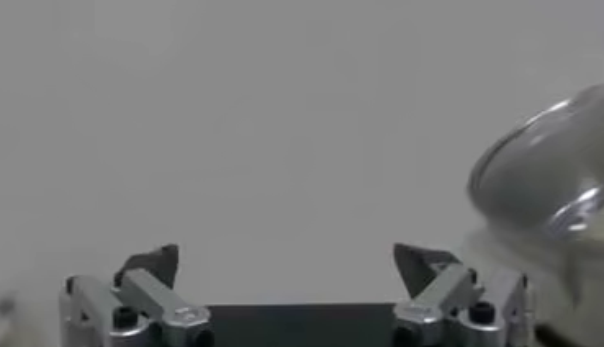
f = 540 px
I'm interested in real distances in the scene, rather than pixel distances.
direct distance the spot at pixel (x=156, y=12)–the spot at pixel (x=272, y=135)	18.7 centimetres
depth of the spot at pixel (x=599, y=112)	41.3 centimetres
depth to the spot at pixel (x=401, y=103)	60.8 centimetres
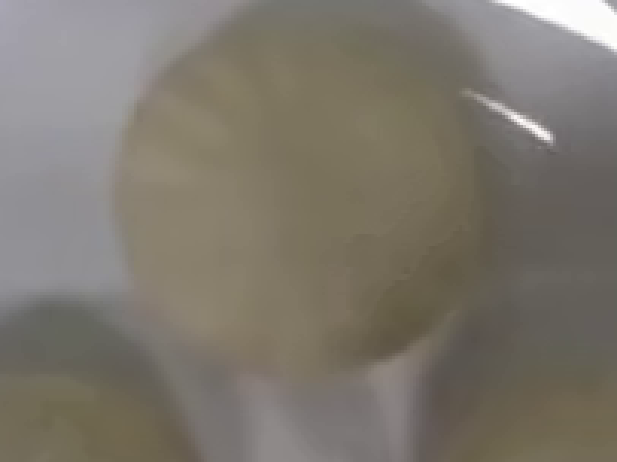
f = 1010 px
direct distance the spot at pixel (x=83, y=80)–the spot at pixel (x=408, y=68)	7.5 centimetres
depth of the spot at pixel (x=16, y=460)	21.5 centimetres
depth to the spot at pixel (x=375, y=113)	22.3 centimetres
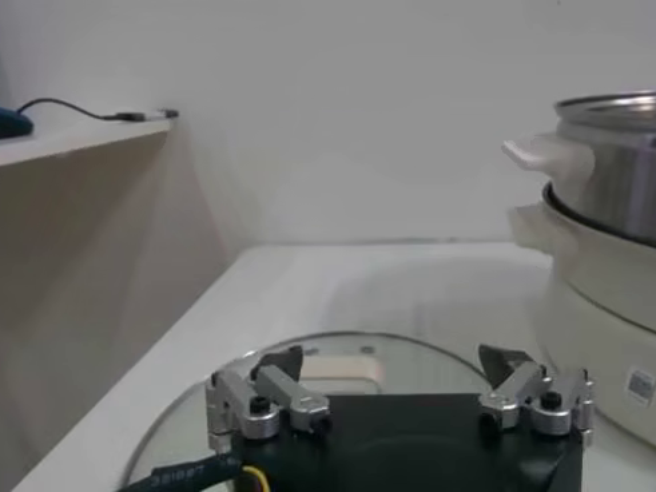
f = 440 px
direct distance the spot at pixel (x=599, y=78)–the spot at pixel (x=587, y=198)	39.2 centimetres
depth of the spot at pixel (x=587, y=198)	27.7 centimetres
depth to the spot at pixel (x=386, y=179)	66.7 centimetres
